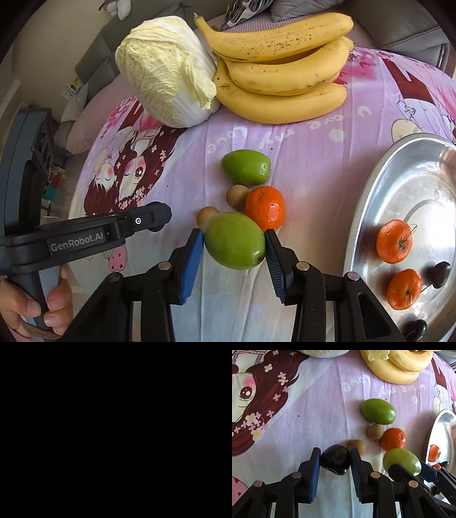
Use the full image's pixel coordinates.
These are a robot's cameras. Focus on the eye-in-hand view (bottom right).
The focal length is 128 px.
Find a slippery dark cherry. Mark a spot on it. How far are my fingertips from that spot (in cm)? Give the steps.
Where the fingertips would meet: pixel (334, 451), depth ≈ 13.1 cm
Slippery dark cherry: pixel (335, 459), depth ≈ 11.0 cm
Ahead = object depth - fingertip depth = 11.0 - 13.1 = -2.1 cm
Right of the fingertips ≈ 0.1 cm
Down from the fingertips ≈ 0.2 cm
Straight-line distance = √(ahead² + right² + down²) = √((-2.1)² + 0.1² + 0.2²) = 2.1 cm
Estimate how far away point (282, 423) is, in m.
0.163
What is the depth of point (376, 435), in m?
0.177
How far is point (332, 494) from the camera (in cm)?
15.4
